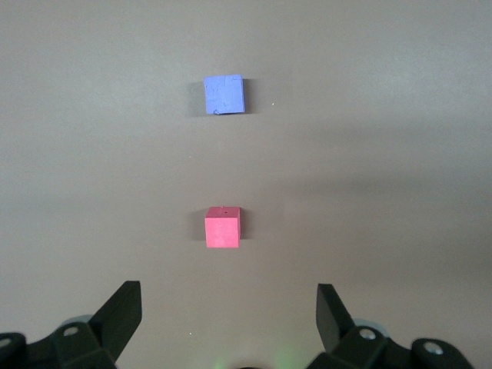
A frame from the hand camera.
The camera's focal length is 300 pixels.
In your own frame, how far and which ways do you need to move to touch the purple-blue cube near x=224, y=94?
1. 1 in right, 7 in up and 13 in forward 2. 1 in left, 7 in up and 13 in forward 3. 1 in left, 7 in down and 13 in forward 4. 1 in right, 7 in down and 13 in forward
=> 2
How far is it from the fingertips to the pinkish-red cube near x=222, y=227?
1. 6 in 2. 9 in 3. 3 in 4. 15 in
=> 4
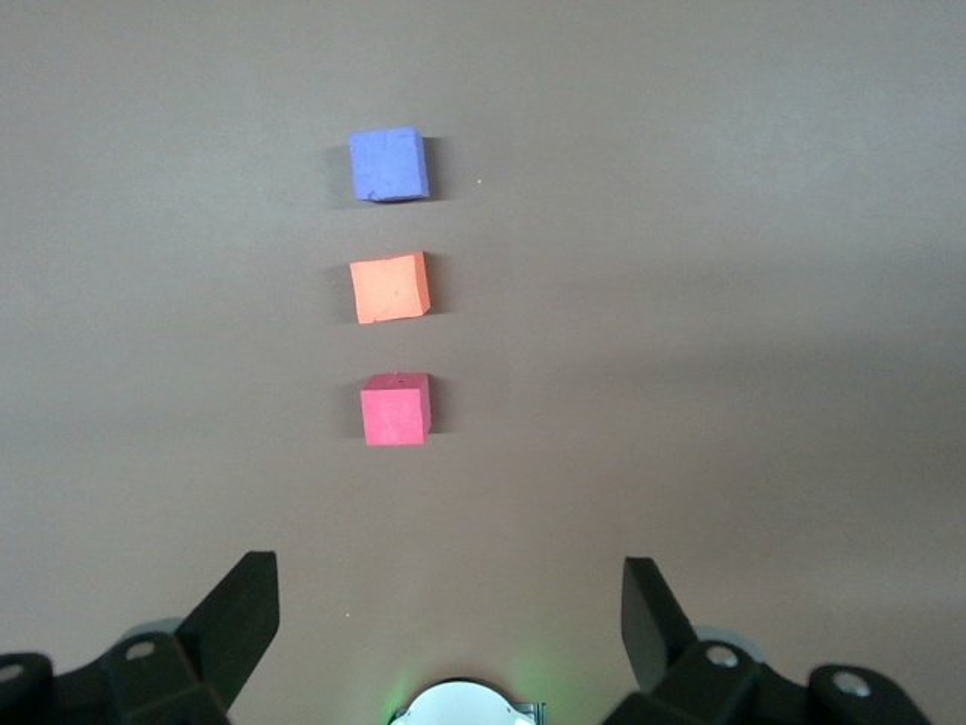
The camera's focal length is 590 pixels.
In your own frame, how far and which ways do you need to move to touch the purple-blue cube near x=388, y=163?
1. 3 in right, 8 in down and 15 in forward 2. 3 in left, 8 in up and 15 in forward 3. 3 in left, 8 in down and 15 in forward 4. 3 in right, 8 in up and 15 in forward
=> 2
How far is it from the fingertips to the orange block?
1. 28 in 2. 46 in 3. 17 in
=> 3
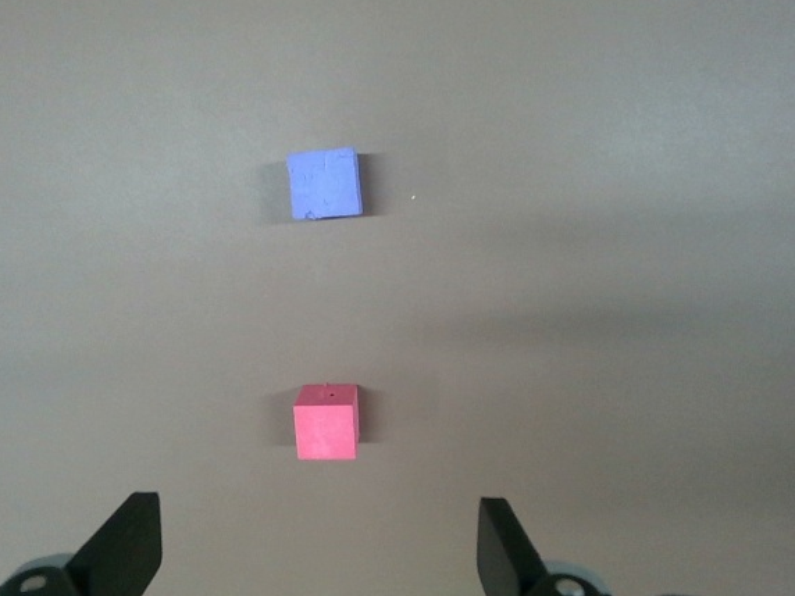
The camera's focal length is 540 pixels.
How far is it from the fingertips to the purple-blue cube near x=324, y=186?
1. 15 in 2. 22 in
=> 1
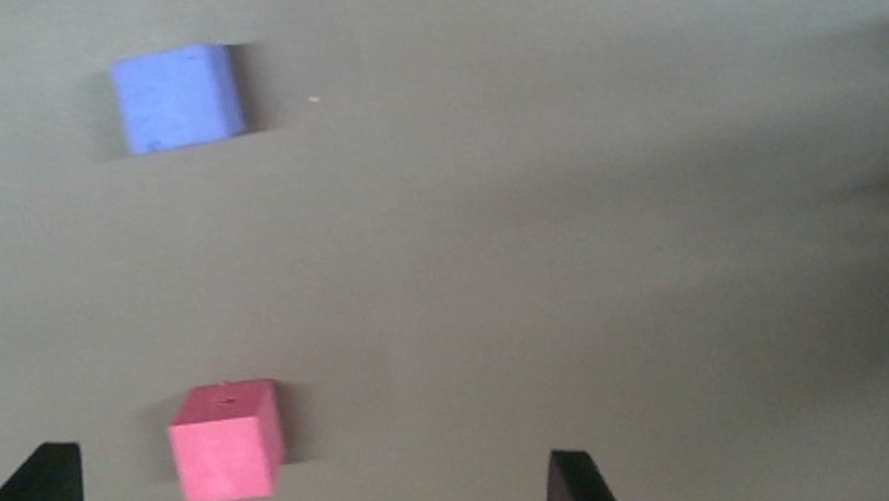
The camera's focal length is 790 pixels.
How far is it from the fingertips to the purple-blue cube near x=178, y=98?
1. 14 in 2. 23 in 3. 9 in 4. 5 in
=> 1
